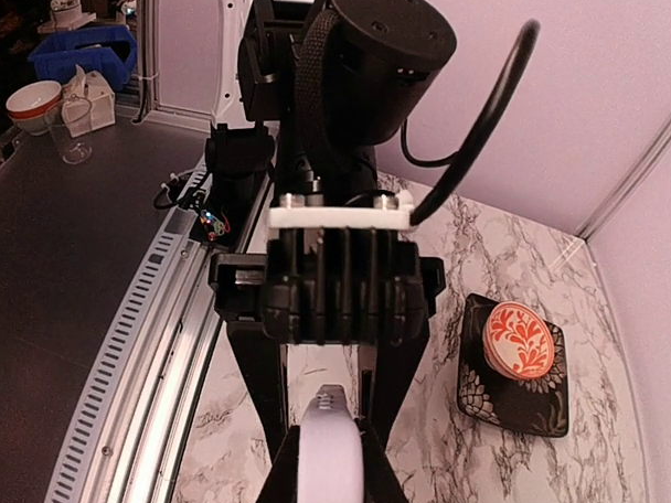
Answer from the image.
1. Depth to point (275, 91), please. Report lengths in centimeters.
20.7 centimeters
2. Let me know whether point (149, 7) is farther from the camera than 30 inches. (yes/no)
no
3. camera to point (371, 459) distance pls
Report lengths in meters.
0.074 meters
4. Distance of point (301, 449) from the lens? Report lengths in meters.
0.074 meters
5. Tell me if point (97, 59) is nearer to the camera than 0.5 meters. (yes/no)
no
